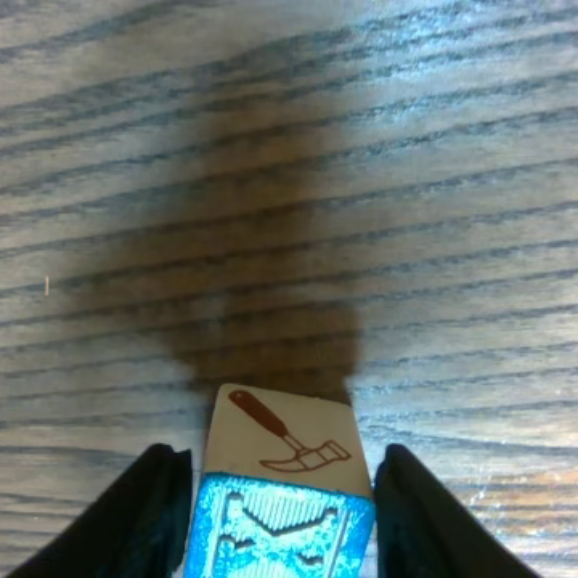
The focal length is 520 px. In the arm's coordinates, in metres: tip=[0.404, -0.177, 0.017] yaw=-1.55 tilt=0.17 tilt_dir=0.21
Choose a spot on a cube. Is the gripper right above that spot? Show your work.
Cube: at (283, 522)
Spot straight below the gripper: (260, 474)
Offset right in the image ≈ 0.005 m
Offset up in the image ≈ 0.000 m
Image right, in the arm's axes = (cos(yaw), sin(yaw)) = (cos(-1.55), sin(-1.55)) = (0.021, -1.000)
Image up, in the arm's axes = (-sin(yaw), cos(yaw)) = (1.000, 0.021)
Move = offset right × image right + offset up × image up = 0.005 × (0.021, -1.000) + 0.000 × (1.000, 0.021) = (0.000, -0.005) m
New position = tip + move = (0.404, -0.177) + (0.000, -0.005) = (0.404, -0.182) m
Distance to move = √(0.000² + (-0.005)²) = 0.005 m
Lined up (within 0.02 m)? 0.005 < 0.02, so yes
